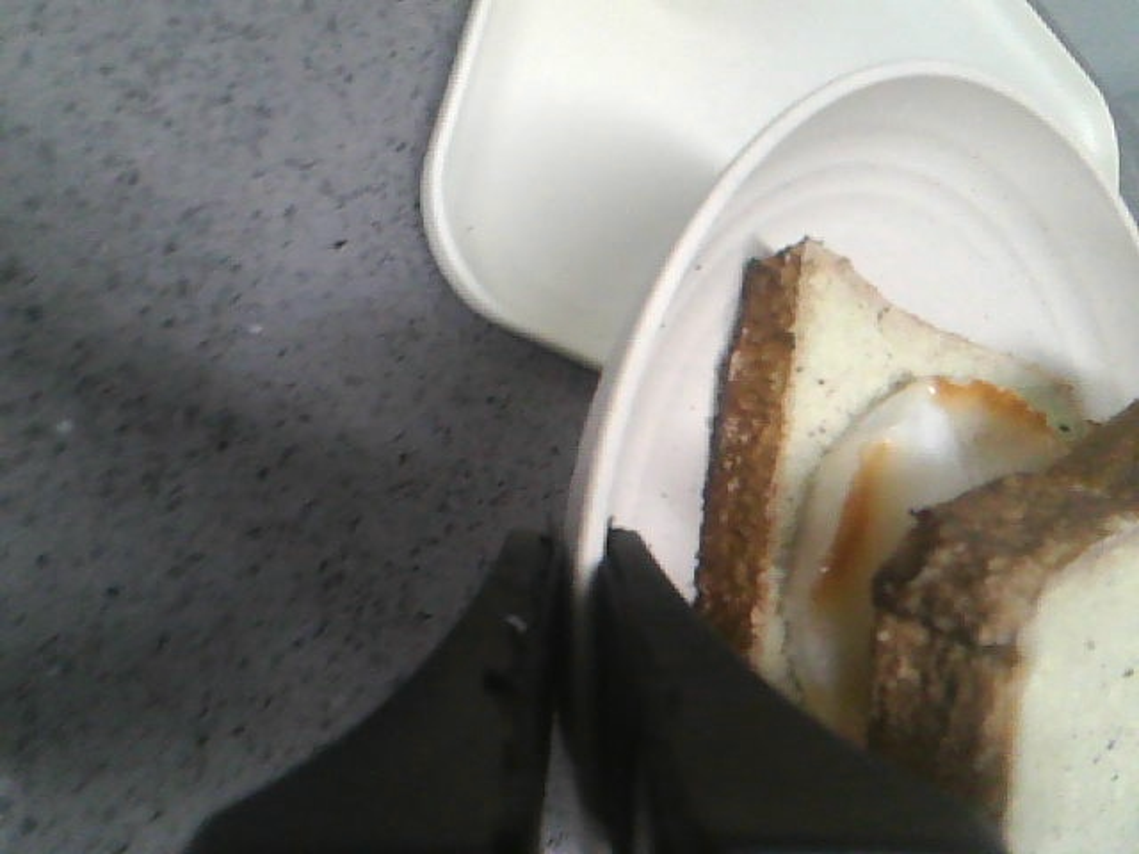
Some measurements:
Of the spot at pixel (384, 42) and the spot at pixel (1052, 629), the spot at pixel (1052, 629) is higher.
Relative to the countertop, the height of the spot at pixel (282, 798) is 130 millimeters.
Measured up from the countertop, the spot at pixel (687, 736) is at 142 millimeters.
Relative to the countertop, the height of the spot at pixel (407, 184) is 0 millimeters.
